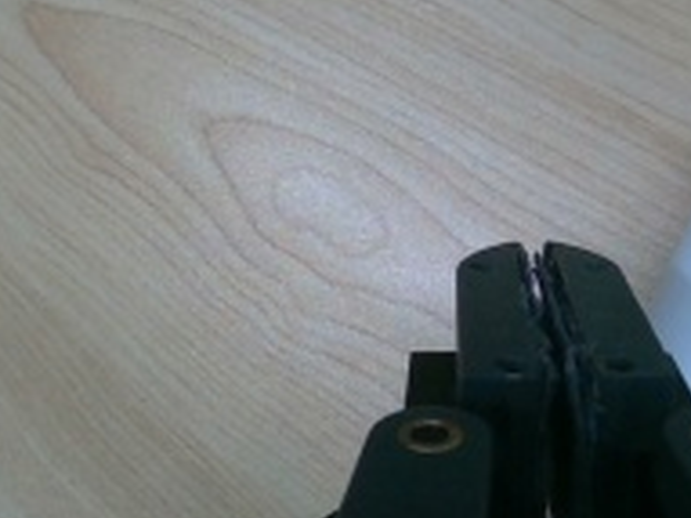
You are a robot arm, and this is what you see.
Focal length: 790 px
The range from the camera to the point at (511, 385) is 7.4 centimeters.
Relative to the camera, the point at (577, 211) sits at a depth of 13.1 centimeters.
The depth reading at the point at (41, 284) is 15.3 centimeters.
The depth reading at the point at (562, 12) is 14.7 centimeters.
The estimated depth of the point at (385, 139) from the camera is 14.6 centimeters.
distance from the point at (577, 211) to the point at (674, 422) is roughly 6.8 centimeters
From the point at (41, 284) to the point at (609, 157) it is 10.5 centimeters.
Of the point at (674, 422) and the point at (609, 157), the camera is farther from the point at (609, 157).
